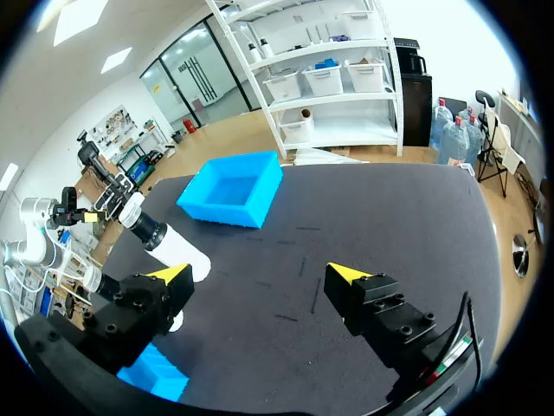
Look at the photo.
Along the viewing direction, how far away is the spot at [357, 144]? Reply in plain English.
Estimated at 131.7 centimetres.
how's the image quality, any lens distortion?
it's a wide fisheye view with curved edges and dark corners.
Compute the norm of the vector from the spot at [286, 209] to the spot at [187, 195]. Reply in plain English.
Roughly 25.8 centimetres in a straight line.
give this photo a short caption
gripper over a table with blue bins
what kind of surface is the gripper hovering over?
it's over a dark grey tabletop with a few scuff marks.
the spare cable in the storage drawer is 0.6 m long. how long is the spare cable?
0.6 m
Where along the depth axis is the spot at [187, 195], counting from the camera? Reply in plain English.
Its depth is about 44.7 centimetres.
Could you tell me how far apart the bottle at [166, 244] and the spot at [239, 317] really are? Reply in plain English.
Looks like 16.8 centimetres.
